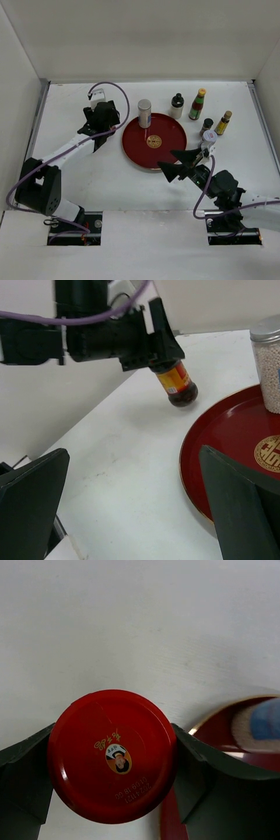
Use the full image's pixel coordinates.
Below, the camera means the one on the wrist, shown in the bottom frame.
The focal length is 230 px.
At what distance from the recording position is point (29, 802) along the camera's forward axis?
9.3cm

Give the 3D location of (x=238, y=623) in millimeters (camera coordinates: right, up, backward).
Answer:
(140, 109, -337)

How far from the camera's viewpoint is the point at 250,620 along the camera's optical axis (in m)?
0.342

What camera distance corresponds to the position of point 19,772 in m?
0.085

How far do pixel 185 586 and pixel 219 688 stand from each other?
0.156 m

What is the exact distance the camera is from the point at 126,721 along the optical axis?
0.112 m

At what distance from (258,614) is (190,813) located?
337 millimetres

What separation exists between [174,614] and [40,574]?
0.192 metres

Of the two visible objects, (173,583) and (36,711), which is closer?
(36,711)

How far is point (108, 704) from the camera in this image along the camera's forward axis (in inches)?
4.41

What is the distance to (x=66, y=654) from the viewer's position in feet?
0.936

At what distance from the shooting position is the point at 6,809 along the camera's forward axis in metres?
0.075

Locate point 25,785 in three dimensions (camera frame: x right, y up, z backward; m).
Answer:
(-0.047, -0.035, -0.089)

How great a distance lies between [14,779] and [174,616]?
0.976 feet

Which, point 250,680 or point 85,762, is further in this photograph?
point 250,680

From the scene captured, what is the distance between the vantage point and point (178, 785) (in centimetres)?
12.0

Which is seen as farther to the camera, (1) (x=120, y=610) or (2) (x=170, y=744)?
(1) (x=120, y=610)
